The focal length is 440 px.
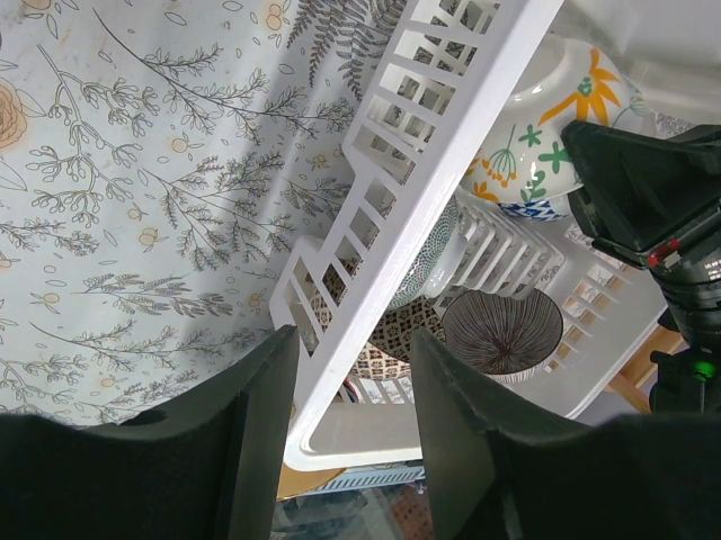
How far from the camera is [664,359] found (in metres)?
0.320

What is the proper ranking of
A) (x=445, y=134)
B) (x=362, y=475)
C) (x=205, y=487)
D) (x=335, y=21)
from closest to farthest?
(x=205, y=487)
(x=445, y=134)
(x=335, y=21)
(x=362, y=475)

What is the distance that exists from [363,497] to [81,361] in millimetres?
1002

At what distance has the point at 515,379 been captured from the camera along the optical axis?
0.386 meters

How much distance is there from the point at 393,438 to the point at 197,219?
0.209 m

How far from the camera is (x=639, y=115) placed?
0.842 feet

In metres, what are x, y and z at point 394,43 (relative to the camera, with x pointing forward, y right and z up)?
(0.272, 0.020, 0.147)

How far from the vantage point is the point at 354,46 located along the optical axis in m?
0.290

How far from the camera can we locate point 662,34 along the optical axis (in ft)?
1.016

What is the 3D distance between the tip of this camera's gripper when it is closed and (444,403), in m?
0.062

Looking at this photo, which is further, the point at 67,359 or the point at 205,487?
the point at 67,359

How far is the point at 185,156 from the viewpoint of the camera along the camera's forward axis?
0.283m

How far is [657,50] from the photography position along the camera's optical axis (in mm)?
314

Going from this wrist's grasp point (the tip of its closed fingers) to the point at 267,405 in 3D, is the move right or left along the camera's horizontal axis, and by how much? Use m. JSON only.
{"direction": "left", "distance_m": 0.018}

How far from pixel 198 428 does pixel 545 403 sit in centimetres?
39.6

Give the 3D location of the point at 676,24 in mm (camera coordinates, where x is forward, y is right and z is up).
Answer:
(303, 219, 177)

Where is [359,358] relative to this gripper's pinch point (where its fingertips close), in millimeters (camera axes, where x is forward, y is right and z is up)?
(148, 1, -36)

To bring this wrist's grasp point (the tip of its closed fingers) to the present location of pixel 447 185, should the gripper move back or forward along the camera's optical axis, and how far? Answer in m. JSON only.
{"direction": "forward", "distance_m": 0.050}

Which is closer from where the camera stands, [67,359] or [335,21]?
[335,21]

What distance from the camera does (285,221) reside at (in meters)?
0.342

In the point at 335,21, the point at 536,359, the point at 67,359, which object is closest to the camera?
the point at 335,21

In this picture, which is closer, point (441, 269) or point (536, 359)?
point (441, 269)

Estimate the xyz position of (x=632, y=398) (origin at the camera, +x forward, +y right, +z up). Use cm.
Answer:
(65.4, 40.7, -18.4)

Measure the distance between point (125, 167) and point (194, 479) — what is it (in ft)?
0.870

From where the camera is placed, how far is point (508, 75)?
18.1cm

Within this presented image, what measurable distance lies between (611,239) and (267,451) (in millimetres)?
257

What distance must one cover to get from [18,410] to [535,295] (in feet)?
1.478
